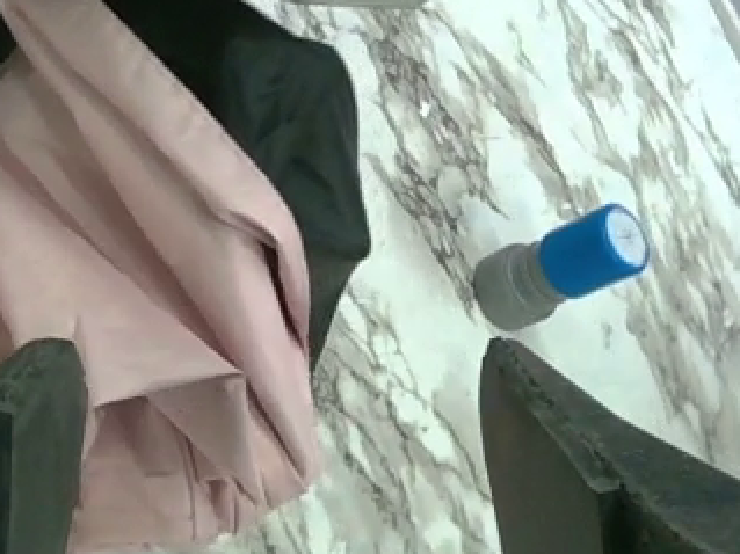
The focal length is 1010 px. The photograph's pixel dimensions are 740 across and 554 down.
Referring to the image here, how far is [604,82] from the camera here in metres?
0.528

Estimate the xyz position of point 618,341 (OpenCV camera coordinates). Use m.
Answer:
(0.109, 0.028, 0.453)

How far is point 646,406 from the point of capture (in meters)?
0.449

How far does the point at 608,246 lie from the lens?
0.361m

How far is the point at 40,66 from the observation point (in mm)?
192

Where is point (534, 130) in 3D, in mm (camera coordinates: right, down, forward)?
(76, -68, 471)

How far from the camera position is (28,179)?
202 millimetres

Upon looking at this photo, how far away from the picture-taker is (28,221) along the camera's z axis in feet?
0.644

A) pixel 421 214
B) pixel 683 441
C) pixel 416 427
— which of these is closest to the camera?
pixel 416 427

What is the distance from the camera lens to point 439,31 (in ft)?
1.482

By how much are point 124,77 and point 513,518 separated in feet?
0.346

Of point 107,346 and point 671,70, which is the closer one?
point 107,346

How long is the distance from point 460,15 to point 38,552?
0.388 meters

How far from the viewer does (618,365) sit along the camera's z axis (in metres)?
0.447

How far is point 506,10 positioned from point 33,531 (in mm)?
421

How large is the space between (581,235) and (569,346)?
7.7 centimetres

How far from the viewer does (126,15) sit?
194mm

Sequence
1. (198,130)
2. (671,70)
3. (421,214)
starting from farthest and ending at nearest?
(671,70), (421,214), (198,130)

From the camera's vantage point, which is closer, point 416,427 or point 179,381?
point 179,381

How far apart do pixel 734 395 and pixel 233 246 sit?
37.9cm

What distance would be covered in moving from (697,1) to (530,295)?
0.337 meters

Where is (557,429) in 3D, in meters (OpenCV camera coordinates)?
(0.019, 0.015, 0.104)

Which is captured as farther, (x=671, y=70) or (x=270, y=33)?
(x=671, y=70)
